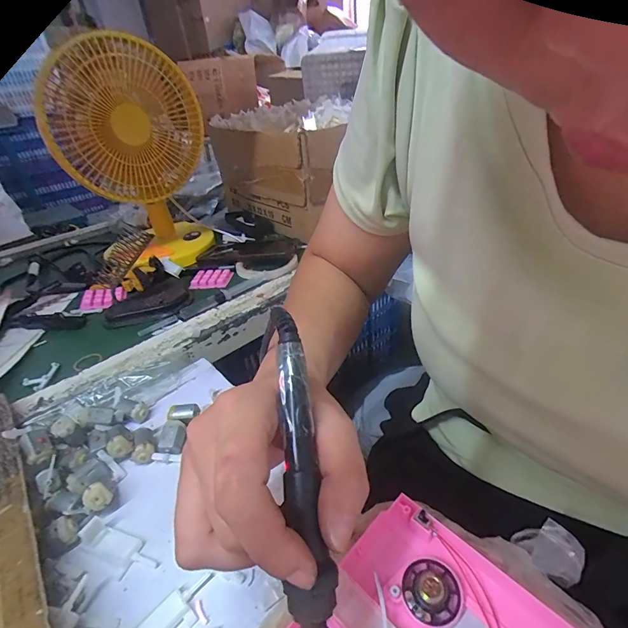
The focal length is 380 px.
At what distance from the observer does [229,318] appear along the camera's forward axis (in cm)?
47.8

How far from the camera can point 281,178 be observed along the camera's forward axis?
25.41 inches

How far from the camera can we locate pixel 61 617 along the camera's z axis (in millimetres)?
219

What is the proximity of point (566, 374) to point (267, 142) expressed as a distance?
2.006 ft

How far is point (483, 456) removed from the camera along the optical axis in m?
0.320

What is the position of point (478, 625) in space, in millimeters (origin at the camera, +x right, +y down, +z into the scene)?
(80, 151, 183)

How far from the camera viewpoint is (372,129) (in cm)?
27.1

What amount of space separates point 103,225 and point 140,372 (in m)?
0.605

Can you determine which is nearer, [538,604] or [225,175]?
[538,604]

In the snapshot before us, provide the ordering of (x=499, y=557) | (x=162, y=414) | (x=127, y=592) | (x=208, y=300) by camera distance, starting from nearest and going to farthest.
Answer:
(x=499, y=557) → (x=127, y=592) → (x=162, y=414) → (x=208, y=300)

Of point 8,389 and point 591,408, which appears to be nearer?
point 591,408

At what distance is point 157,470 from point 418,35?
36.8cm

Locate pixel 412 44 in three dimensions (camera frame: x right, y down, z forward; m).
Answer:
(0.058, -0.159, 0.223)

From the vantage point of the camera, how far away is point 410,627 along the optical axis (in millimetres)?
188

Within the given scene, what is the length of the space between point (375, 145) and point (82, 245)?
2.545 ft

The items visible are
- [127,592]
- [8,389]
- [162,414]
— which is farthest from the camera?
[8,389]

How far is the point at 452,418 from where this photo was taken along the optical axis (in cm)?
35.5

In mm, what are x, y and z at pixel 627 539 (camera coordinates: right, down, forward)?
(210, 151, 253)

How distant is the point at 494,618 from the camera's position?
18.4 centimetres

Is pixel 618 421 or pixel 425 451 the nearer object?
pixel 618 421

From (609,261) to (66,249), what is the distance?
90.7 cm

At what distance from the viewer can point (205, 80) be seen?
64.33 inches

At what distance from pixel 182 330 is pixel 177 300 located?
9.4 centimetres
